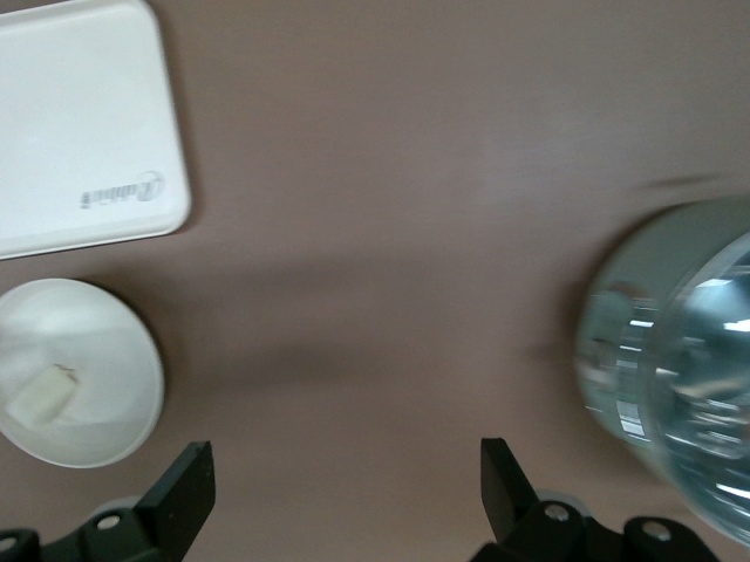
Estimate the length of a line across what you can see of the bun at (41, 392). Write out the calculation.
Physical size ≈ 4.3 cm
Edges: (30, 381), (60, 411)
Size in pixels = √((60 - 30)² + (411 - 381)²) = 42 px
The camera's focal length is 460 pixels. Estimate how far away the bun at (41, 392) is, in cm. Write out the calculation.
Distance from the camera = focal length · physical size / size in pixels = 460 · 4.3 / 42 = 47.1 cm
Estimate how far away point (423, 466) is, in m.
0.46
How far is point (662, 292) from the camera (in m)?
0.30
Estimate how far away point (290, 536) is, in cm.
48.1
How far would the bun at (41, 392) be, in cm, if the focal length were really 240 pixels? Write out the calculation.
Distance from the camera = focal length · physical size / size in pixels = 240 · 4.3 / 42 = 24.6 cm
